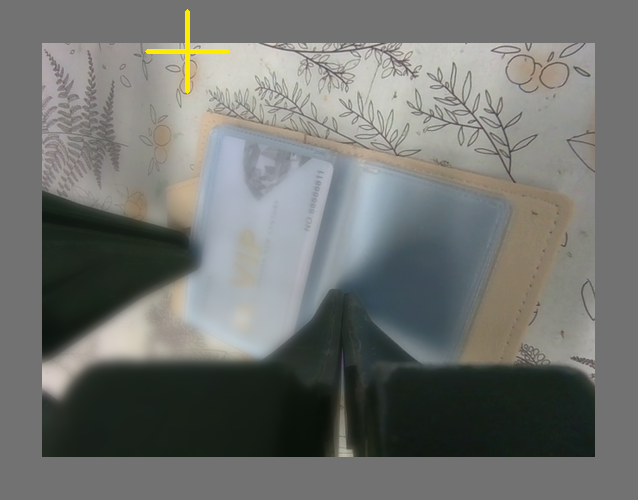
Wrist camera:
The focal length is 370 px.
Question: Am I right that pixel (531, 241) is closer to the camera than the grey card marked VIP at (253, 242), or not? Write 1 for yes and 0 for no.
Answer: 1

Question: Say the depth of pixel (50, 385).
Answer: Approx. 28.1 cm

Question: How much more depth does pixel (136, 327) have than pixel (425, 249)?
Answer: Approx. 9.3 cm

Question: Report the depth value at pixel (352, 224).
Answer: Approx. 14.7 cm

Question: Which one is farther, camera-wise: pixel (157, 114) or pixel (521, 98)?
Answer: Pixel (157, 114)

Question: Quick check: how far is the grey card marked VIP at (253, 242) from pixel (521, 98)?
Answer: Approx. 11.5 cm

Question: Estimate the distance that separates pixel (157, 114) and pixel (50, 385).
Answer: Approx. 21.7 cm

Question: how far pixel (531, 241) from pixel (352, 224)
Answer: Approx. 6.4 cm

